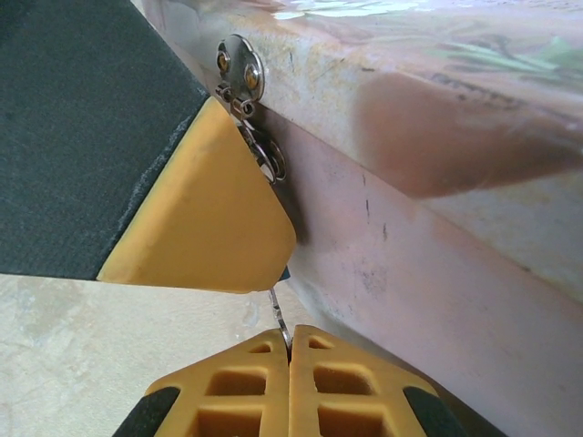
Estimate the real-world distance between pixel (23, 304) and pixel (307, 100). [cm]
27.9 centimeters

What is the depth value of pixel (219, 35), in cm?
7.7 centimeters

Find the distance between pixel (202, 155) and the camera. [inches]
2.4 inches

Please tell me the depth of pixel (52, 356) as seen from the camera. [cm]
21.4 centimeters

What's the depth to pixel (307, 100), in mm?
59 millimeters

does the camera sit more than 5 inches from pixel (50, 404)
yep

